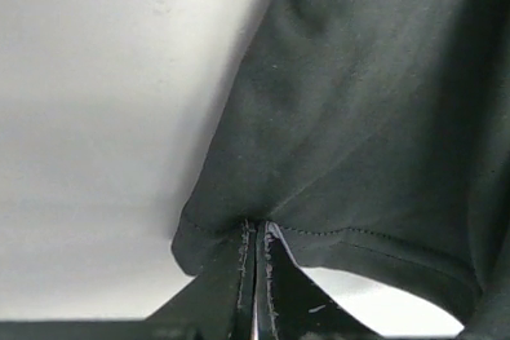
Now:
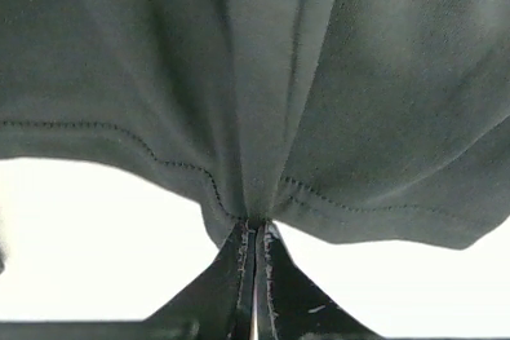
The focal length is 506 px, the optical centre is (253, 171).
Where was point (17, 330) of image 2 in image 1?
on the gripper
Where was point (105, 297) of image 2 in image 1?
out of view
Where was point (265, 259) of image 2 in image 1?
on the gripper
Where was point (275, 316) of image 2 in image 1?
on the gripper
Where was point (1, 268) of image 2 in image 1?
out of view
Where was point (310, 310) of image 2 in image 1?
on the gripper
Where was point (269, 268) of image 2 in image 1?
on the gripper
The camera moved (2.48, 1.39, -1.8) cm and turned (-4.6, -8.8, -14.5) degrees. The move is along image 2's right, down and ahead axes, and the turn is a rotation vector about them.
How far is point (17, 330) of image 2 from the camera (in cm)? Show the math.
Match in image 1: it moves with the camera, so can't triangulate
Depth by eye ~ 3.5 cm
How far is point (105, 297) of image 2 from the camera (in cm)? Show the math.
Match in image 1: out of view, so can't triangulate
Depth by eye ~ 26.9 cm
